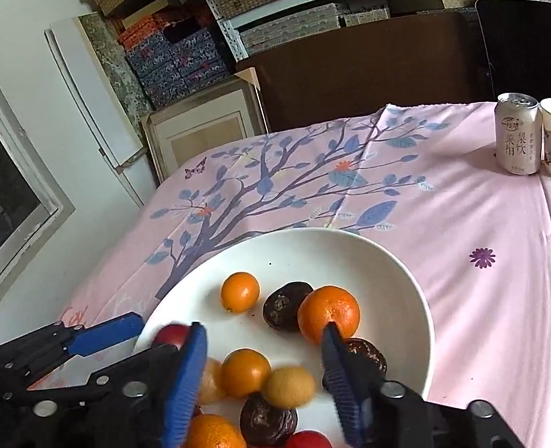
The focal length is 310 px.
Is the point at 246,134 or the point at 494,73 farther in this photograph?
the point at 246,134

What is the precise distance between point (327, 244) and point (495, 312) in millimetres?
165

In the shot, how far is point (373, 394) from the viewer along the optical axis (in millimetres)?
72

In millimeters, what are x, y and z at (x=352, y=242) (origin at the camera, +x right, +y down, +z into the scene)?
(68, 15, 270)

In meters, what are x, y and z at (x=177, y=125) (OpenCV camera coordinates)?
(-0.451, -0.464, 1.357)

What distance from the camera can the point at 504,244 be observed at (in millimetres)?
238

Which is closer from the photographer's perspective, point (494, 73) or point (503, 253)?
point (503, 253)

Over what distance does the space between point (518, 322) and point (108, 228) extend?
151.6 centimetres

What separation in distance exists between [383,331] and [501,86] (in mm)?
994

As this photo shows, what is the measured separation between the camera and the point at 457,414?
2.51 inches

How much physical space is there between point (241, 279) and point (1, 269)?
1.283 metres

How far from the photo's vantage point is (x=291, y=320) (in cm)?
24.1

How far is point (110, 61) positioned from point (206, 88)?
0.605 meters

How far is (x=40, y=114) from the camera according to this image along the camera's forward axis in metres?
1.016

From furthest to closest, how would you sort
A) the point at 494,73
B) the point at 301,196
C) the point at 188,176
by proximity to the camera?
the point at 494,73 → the point at 188,176 → the point at 301,196

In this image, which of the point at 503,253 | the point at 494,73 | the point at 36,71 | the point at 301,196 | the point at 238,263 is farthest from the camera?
the point at 36,71

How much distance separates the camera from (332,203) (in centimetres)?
39.1

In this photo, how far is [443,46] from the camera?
0.818 m

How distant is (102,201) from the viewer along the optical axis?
1.309 m

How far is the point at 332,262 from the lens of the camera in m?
0.283

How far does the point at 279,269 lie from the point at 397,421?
0.832 feet

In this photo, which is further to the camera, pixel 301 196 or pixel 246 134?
pixel 246 134

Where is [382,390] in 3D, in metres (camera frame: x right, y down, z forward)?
(0.030, 0.044, 0.072)
